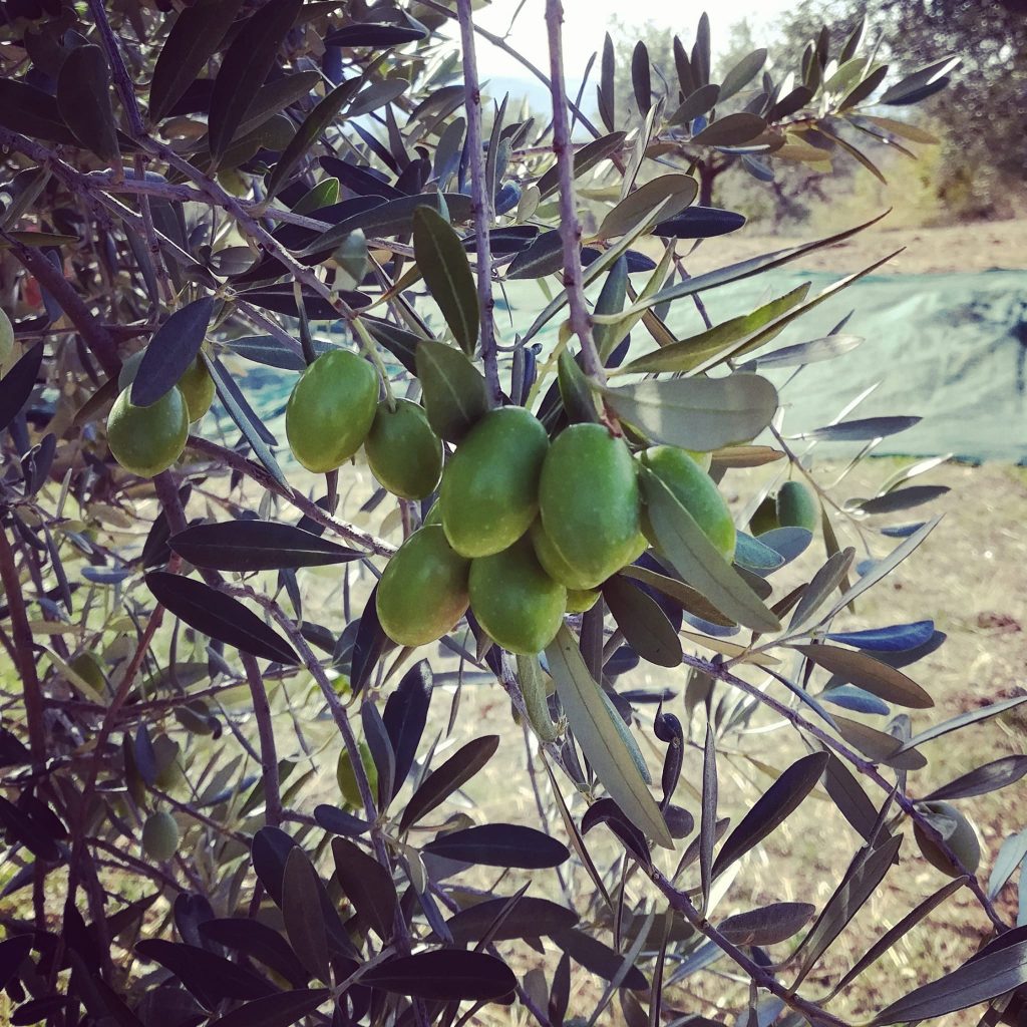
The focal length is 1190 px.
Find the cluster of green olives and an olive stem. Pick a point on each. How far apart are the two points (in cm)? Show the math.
Cluster of green olives: pixel (534, 530), depth ≈ 19.8 cm
Olive stem: pixel (375, 360), depth ≈ 21.8 cm
Offset in the image plane ≈ 4.2 cm
Depth offset = 21.8 - 19.8 = 2.0 cm
Straight-line distance = √(offset in the image plane² + depth offset²) = √(4.2² + 2.0²) = 4.7 cm
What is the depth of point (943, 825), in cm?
30.5
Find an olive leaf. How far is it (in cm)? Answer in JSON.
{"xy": [603, 738], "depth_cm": 20.5}
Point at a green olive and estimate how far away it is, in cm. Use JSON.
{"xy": [590, 502], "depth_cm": 17.7}
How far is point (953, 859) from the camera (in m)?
0.297
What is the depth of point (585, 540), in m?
0.178
